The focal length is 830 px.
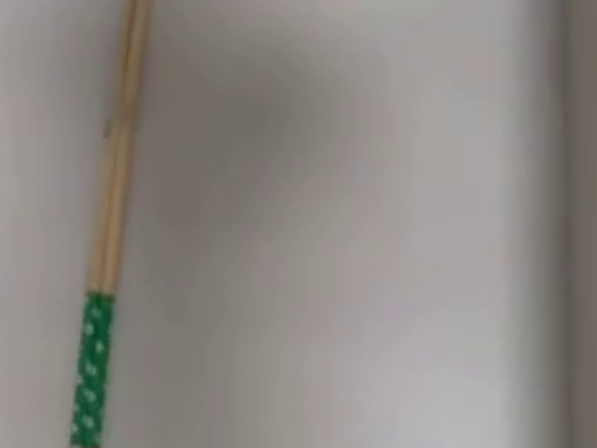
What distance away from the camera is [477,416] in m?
0.403

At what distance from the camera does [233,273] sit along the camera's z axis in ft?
1.357

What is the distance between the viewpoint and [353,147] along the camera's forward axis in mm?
422

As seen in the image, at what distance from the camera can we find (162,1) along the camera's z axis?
0.426 metres

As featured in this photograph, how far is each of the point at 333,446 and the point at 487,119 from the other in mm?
179

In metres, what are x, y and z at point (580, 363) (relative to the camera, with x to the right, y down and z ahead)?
(0.124, 0.062, 0.373)

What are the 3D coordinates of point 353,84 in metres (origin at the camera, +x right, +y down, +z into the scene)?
(0.027, -0.069, 0.423)

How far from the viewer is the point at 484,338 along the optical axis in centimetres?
41.0

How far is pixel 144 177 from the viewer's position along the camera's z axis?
419mm

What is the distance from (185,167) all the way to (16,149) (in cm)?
8.6

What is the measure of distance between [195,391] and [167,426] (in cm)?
2.2

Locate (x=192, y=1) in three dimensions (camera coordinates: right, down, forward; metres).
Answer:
(-0.054, -0.113, 0.425)

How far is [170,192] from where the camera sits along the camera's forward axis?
419 mm

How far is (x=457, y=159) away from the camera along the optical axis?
422 millimetres

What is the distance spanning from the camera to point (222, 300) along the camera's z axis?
0.411 meters

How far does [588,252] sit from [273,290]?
0.146m

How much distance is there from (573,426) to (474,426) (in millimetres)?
45

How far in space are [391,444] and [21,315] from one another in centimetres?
19.3
